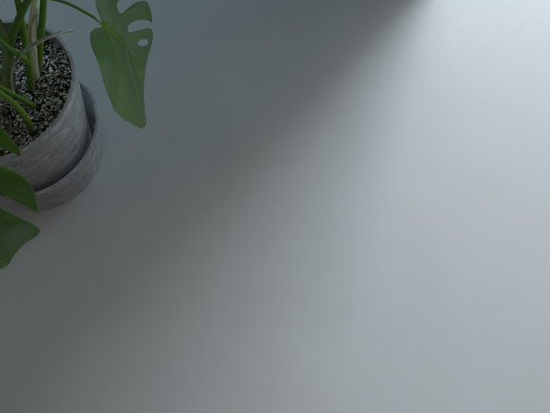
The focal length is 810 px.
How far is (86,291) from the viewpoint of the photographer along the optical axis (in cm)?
158

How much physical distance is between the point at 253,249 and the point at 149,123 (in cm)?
36

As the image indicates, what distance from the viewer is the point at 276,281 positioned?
5.10 ft

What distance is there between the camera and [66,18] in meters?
1.84

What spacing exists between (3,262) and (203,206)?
725 mm

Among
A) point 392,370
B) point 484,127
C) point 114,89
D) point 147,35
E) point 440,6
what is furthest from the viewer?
point 440,6

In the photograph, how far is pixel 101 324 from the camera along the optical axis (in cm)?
155

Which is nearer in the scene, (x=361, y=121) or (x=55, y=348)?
(x=55, y=348)

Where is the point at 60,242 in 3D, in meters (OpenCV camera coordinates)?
(-0.43, 0.07, 1.62)

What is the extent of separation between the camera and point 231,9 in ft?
5.92

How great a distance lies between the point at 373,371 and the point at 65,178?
2.18 feet

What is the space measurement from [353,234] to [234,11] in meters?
0.59

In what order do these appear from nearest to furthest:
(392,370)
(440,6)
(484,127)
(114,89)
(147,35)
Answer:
(114,89) < (147,35) < (392,370) < (484,127) < (440,6)

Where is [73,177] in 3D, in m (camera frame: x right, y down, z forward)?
(-0.39, -0.05, 1.56)

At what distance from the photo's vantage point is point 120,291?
1573 mm

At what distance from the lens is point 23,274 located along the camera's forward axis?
5.27 ft

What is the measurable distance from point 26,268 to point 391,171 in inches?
29.3

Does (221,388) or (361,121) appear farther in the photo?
(361,121)

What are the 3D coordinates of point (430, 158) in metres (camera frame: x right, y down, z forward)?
(0.30, -0.10, 1.62)

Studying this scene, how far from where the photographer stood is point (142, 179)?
166 cm

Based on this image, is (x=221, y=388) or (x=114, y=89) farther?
(x=221, y=388)

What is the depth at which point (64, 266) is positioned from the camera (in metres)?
1.60

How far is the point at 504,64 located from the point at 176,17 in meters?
0.72
